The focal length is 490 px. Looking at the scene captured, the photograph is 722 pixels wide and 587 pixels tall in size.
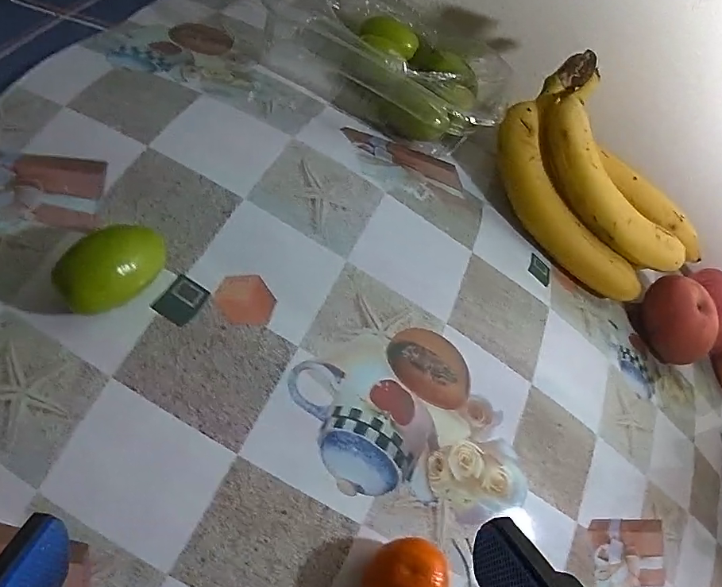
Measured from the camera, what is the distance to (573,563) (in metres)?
0.244

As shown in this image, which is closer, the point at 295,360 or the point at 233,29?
the point at 295,360

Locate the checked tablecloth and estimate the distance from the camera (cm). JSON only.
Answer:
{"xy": [180, 451], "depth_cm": 19.2}

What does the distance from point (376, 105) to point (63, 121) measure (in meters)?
0.217

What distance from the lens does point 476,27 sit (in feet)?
1.284

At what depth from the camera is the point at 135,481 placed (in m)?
0.178

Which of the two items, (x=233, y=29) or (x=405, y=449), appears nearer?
(x=405, y=449)

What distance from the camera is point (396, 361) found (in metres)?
0.257

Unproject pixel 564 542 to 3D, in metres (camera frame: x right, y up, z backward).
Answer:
(0.129, -0.140, -0.248)

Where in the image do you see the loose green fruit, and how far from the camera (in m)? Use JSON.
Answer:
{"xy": [109, 268], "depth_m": 0.187}

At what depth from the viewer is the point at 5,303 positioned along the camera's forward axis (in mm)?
189

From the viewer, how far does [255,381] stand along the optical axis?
22.1 cm

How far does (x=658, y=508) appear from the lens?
29.3 cm

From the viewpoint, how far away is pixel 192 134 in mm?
276

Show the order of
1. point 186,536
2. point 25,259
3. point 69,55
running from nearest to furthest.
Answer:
point 186,536, point 25,259, point 69,55

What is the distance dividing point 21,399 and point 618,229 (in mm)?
384

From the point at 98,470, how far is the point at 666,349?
1.357ft

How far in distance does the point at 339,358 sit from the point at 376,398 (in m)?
0.027

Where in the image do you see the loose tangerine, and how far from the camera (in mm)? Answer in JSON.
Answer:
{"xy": [404, 578], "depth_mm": 175}

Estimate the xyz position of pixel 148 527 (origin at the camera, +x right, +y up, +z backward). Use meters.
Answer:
(-0.086, -0.096, -0.170)
